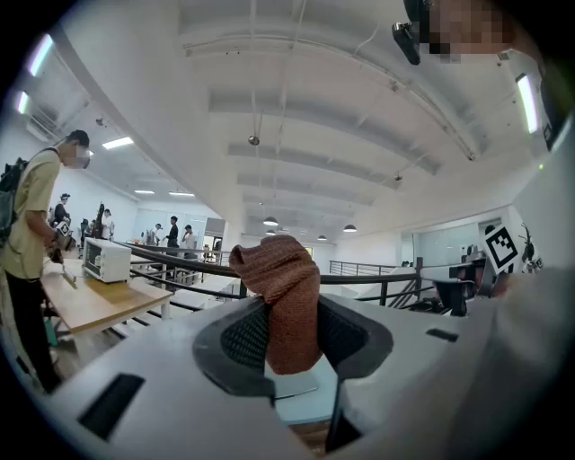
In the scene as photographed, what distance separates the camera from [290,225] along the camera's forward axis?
22.757 ft

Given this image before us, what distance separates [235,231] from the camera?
6.204m

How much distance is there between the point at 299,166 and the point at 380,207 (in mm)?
3437

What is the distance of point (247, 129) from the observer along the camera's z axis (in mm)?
2550

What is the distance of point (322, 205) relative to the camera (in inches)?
218.17

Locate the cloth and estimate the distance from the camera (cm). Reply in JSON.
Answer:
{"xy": [283, 292], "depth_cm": 7.9}

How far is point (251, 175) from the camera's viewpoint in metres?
4.375

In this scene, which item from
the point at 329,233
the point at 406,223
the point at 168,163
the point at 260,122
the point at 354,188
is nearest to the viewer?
the point at 168,163

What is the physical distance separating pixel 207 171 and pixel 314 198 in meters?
3.771

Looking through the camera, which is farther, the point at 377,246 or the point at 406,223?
the point at 377,246

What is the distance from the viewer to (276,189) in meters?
4.685

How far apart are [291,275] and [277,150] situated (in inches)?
139.55

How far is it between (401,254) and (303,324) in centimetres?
539.5

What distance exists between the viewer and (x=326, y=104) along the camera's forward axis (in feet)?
6.074

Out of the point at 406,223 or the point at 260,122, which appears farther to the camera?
the point at 406,223

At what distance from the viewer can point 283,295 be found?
0.080 m

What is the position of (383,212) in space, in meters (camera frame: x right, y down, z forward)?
(3.524, -0.599, 4.452)

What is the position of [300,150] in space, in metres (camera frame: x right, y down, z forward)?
(0.305, -1.988, 3.170)
